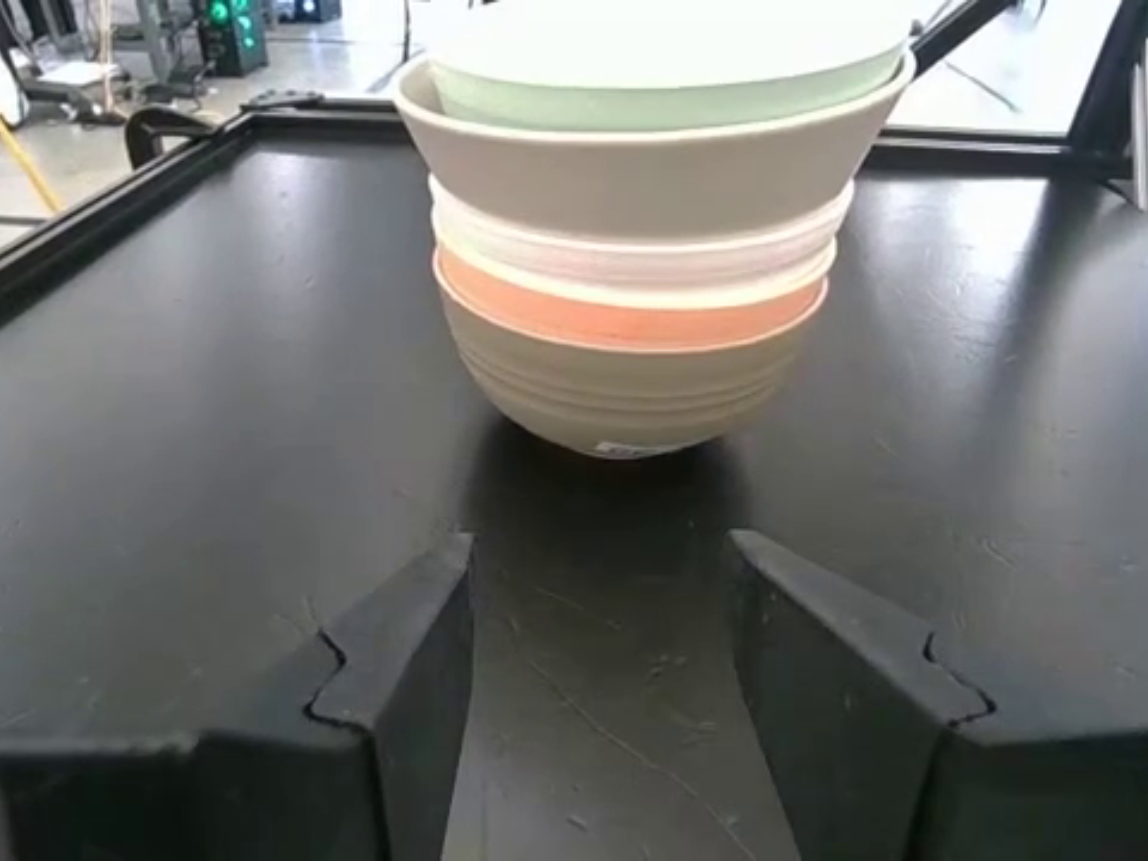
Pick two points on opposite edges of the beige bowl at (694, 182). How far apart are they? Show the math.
Real size ≈ 13.0 cm
Edges: (419, 150), (869, 147)
Size in pixels = √((869 − 419)² + (150 − 147)²) = 450 px
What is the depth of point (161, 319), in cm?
42.6
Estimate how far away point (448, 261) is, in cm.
26.5
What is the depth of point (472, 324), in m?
0.264
